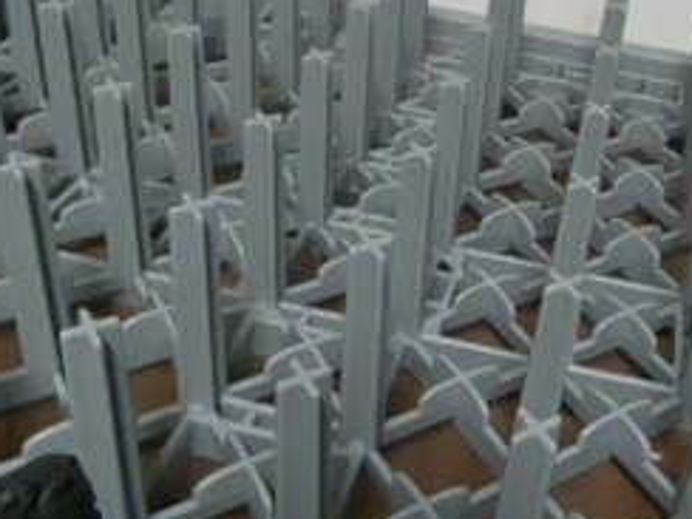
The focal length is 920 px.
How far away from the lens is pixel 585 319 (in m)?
0.34

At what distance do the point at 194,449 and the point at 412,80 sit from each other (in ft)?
0.83

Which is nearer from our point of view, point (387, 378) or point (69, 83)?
point (387, 378)

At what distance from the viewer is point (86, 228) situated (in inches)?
14.91

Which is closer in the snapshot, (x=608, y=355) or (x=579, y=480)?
(x=579, y=480)

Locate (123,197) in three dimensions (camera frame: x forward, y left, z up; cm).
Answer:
(33.6, 7.6, 2.2)

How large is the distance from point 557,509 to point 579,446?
26mm

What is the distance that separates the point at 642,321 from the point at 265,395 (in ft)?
0.45

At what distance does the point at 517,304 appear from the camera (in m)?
0.35

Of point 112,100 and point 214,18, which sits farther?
point 214,18

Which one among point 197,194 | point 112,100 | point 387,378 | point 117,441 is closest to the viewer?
point 117,441

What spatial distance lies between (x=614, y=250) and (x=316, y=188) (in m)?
0.12

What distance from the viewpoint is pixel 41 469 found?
0.310ft

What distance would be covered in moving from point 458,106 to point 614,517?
152 mm

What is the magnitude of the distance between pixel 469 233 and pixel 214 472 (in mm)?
153

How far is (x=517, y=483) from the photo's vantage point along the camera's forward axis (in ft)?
0.66

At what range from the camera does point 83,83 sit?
0.45 meters

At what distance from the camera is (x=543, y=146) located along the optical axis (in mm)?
435

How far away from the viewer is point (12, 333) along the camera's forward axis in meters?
0.34

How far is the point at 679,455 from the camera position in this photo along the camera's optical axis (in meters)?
0.30

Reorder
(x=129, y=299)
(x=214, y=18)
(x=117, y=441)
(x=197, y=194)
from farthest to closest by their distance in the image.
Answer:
(x=214, y=18) → (x=197, y=194) → (x=129, y=299) → (x=117, y=441)

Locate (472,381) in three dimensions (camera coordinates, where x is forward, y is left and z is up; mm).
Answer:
(310, -43, -41)

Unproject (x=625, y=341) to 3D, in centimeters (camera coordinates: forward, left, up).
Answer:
(33.0, -10.3, -3.0)
